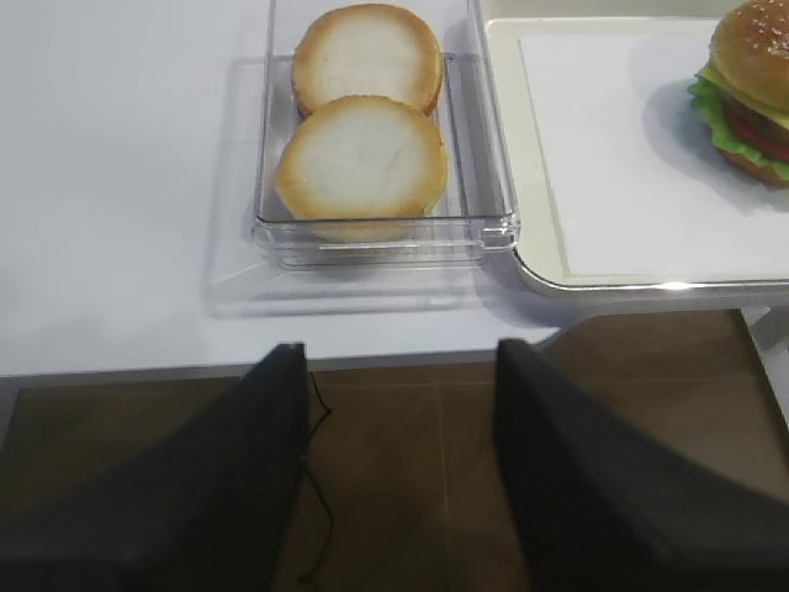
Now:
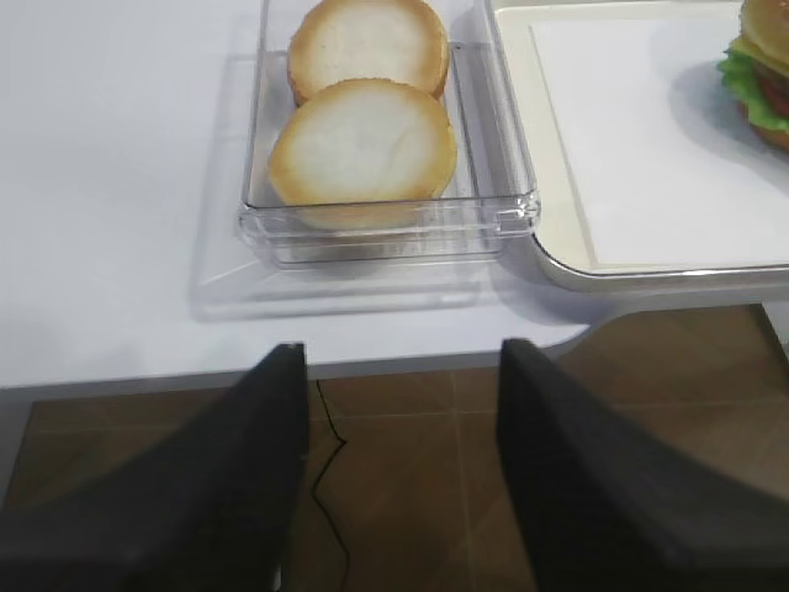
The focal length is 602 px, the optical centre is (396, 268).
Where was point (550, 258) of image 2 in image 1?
[527, 270]
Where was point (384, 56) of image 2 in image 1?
[382, 70]
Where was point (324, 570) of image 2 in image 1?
[309, 530]
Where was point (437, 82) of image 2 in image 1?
[430, 98]
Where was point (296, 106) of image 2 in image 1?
[300, 118]
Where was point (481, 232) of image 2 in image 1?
[468, 247]
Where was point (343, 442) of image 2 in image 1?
[328, 410]
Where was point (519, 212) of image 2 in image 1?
[501, 230]
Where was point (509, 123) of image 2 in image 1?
[496, 144]
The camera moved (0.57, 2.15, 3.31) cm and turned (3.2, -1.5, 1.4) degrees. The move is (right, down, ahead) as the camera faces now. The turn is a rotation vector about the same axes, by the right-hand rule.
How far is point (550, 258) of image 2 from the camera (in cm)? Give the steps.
Same point in image 1: (527, 270)
Lens distortion: small
With the camera's turn undone = (527, 270) rotated by (-3.2, 1.5, -1.4) degrees = (544, 300)
Disparity in y = 300 - 258 = 42 px
Pixels from centre = 300 - 268 = 32 px
Depth = (focal length * move down - pixels from centre * move ahead) / disparity = (602 * 2.15 - 32 * 3.31) / 42 = (1294.3 - 105.92) / 42 = 1188.38 / 42 = 28.3 cm
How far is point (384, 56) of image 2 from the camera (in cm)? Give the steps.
Same point in image 1: (382, 70)
Lens distortion: small
With the camera's turn undone = (382, 70) rotated by (-3.2, 1.5, -1.4) degrees = (394, 107)
Disparity in y = 107 - 56 = 51 px
Pixels from centre = 107 - 268 = -161 px
Depth = (focal length * move down - pixels from centre * move ahead) / disparity = (602 * 2.15 - (-161) * 3.31) / 51 = (1294.3 - (-532.91)) / 51 = 1827.21 / 51 = 35.8 cm
